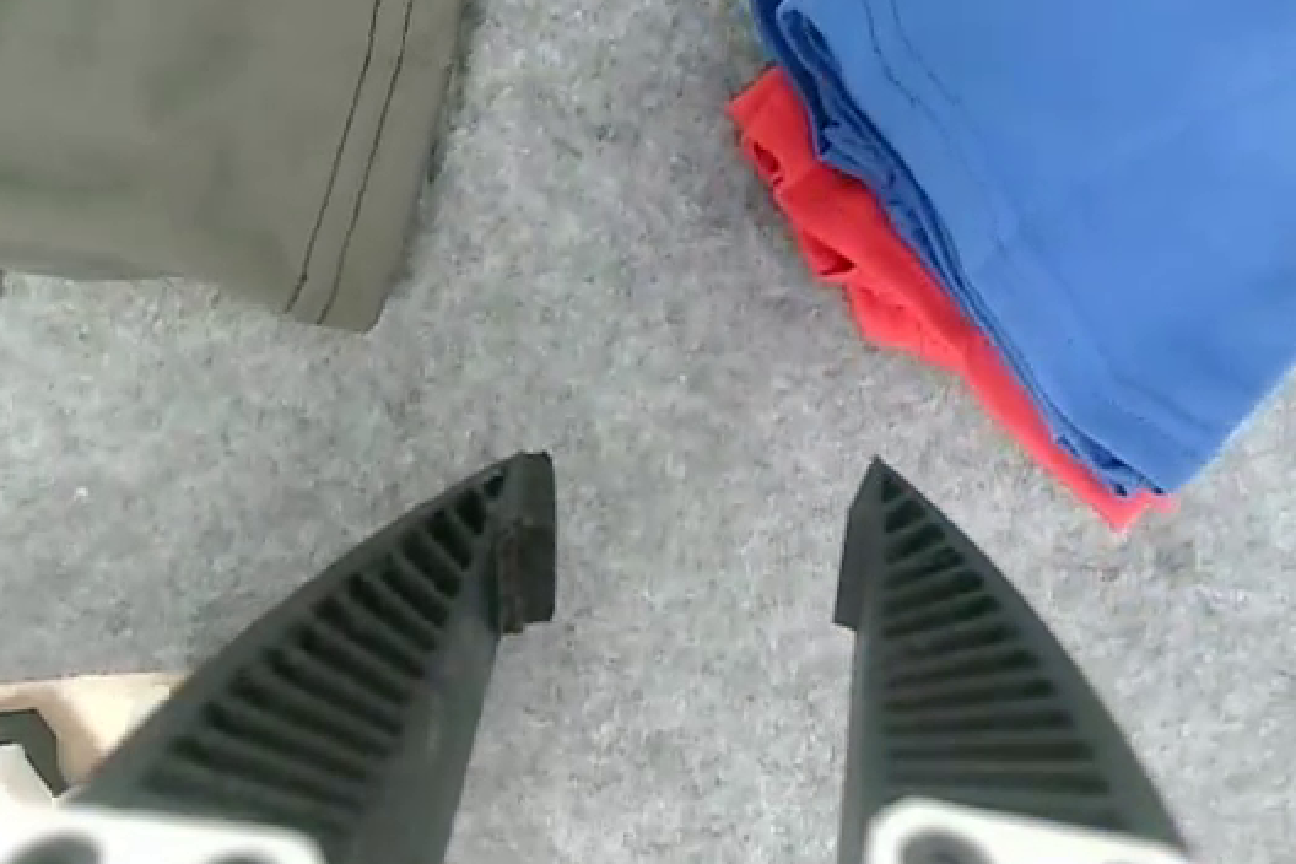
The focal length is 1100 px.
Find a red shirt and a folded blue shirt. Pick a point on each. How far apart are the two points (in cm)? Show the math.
Red shirt: at (867, 271), depth ≈ 25.4 cm
Folded blue shirt: at (1095, 38), depth ≈ 24.3 cm
Difference in the image plane ≈ 6.9 cm
Depth difference = 25.4 − 24.3 = 1.1 cm
Distance = √(difference in the image plane² + depth difference²) = √(6.9² + 1.1²) = 7.0 cm
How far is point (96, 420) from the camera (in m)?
0.241
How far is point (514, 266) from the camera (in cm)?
25.4
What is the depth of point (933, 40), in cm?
22.9
